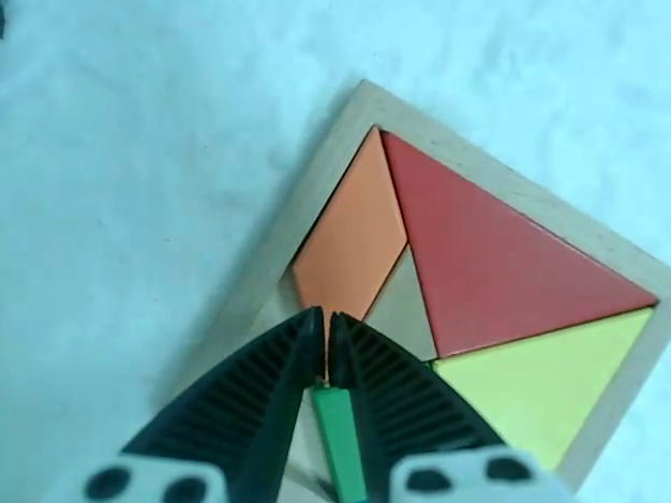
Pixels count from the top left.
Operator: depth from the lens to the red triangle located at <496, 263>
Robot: Around 13.9 cm.
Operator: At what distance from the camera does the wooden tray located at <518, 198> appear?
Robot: It's 13.9 cm away.
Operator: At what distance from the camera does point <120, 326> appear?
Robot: The depth is 14.2 cm.
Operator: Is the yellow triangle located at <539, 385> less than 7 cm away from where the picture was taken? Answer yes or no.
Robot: No
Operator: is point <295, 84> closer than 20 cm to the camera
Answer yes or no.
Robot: Yes
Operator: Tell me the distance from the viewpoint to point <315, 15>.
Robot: 14.0 cm.
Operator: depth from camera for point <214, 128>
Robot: Roughly 14.0 cm from the viewpoint.
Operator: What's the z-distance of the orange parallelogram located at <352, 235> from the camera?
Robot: Around 13.7 cm.
